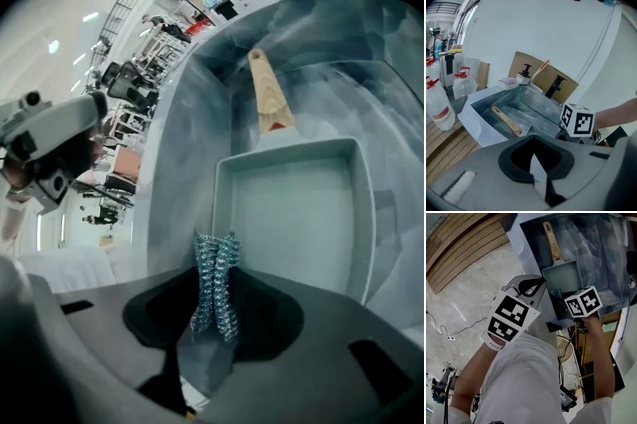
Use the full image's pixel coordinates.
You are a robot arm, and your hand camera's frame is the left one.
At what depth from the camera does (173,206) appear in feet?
0.374

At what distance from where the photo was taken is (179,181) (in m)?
0.119

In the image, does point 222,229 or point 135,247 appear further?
point 222,229

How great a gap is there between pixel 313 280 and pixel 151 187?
0.626 ft

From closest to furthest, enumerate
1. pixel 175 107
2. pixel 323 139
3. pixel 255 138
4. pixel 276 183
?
pixel 323 139
pixel 175 107
pixel 276 183
pixel 255 138

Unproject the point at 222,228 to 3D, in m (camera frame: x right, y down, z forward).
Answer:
(0.013, 0.022, 0.160)

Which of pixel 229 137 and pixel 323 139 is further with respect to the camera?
pixel 229 137

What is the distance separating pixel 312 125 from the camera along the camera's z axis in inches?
4.55

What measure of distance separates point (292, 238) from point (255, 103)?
0.232 m

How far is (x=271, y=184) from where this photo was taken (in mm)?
146

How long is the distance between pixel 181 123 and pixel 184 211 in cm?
9.7

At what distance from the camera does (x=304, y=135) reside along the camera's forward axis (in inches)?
4.87

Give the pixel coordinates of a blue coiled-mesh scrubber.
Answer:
(216,286)

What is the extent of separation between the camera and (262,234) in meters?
0.148

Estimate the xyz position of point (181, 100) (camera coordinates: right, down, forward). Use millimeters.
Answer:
(-38, -131, 115)

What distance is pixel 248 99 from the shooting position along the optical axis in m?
0.180

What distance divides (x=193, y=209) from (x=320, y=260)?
0.151 meters

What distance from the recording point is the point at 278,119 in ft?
0.348
